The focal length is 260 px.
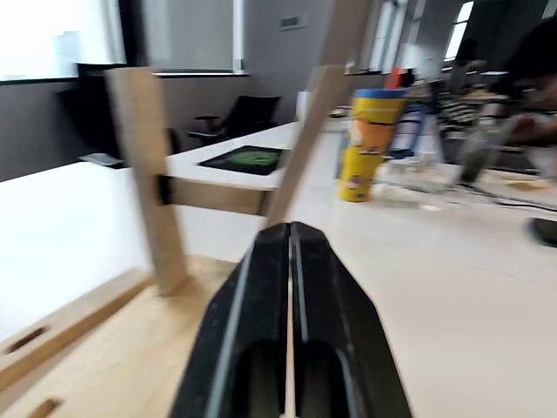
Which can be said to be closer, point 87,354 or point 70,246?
point 87,354

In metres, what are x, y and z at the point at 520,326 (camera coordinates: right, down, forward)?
(0.250, 0.111, 0.277)

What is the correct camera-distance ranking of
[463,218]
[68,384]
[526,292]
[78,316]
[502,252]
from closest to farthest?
[68,384]
[78,316]
[526,292]
[502,252]
[463,218]

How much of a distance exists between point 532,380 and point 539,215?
16.15 inches

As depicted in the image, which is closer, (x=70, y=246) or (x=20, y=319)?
(x=20, y=319)

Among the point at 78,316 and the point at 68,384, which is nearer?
the point at 68,384

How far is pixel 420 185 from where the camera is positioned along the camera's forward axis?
2.025ft

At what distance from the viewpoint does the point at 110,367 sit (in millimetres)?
204

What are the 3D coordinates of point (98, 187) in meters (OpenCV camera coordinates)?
(-0.397, -0.073, 0.570)

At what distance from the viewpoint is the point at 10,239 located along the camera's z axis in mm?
388

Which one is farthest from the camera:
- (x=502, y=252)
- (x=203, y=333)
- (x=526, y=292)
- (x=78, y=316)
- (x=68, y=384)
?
(x=502, y=252)

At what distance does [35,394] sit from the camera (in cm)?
18.3

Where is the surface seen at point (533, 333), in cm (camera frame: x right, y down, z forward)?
(26.0, 11.6, 27.1)

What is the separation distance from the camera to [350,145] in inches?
20.21

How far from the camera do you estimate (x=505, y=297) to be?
315 mm

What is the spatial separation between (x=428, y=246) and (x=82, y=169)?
2.592 ft

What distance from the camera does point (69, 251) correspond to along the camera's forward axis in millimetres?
370

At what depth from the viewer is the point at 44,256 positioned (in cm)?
35.8

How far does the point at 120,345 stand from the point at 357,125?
0.475 metres

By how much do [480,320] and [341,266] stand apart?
306mm

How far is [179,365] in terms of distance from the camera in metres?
0.208

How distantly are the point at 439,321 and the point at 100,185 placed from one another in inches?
26.02

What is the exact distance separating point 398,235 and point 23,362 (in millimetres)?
464
